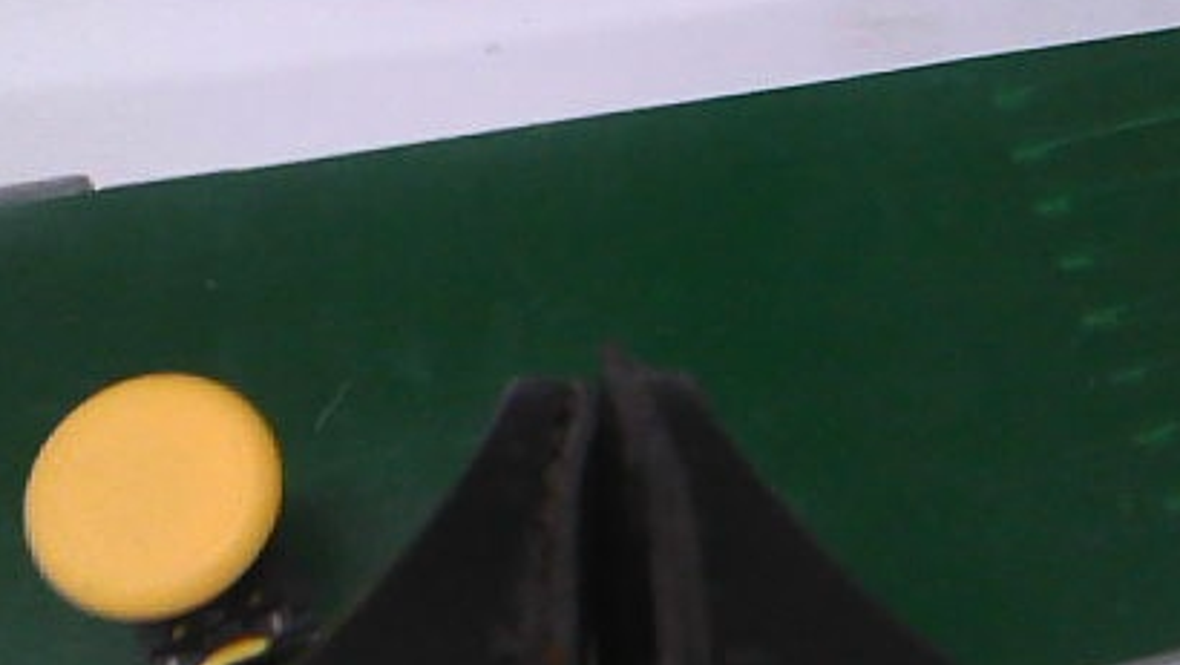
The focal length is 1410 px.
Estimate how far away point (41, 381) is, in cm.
30.2
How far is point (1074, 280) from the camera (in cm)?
32.7
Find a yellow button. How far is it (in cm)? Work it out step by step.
Location: (156, 482)
Opposite edges: (69, 413), (234, 578)
Size in the image = √((234 - 69)² + (578 - 413)²) = 233 px
Real size ≈ 3.9 cm
Distance from the camera = focal length × real size / size in the image = 1410 × 3.9 / 233 = 23.6 cm
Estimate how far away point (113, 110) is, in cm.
41.0
